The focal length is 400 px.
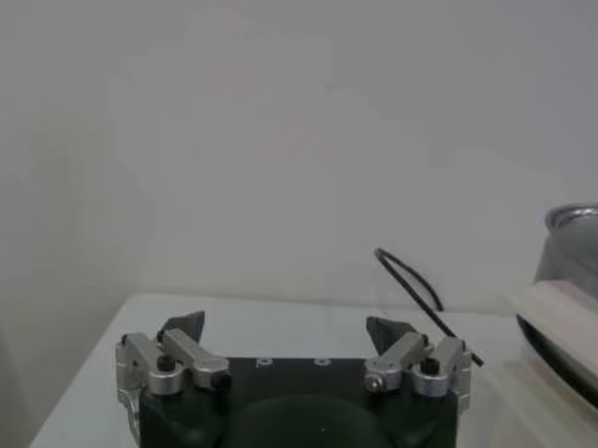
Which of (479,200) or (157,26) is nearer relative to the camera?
(157,26)

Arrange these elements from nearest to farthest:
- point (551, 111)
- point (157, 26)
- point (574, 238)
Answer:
1. point (574, 238)
2. point (157, 26)
3. point (551, 111)

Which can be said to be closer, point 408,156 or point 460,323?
point 408,156

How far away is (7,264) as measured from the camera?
0.520 meters

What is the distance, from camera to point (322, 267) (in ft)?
1.820

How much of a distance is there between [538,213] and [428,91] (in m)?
0.227

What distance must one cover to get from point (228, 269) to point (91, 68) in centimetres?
30.1

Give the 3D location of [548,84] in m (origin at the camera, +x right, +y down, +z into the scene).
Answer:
(0.283, -0.158, 0.478)

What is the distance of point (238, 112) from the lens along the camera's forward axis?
1.564 ft

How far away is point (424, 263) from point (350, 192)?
14.8 cm

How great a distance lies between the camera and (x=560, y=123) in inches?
19.61

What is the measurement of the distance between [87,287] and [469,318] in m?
0.544

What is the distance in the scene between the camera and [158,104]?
1.539 ft

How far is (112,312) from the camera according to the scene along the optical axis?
554mm

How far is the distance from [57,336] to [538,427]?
1.941 ft

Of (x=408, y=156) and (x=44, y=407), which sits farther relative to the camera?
(x=44, y=407)

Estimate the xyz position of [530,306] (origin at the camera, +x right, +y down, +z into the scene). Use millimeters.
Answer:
(134, 48, 243)

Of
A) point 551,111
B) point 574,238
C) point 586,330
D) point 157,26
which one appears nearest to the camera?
point 586,330

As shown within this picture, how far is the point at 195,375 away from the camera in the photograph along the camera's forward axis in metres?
0.147

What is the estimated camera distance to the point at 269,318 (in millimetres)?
532

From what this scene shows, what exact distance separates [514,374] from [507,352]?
11.06 inches

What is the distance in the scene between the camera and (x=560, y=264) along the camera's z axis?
274 mm

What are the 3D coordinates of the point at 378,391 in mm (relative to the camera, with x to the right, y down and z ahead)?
(29, 62, 150)
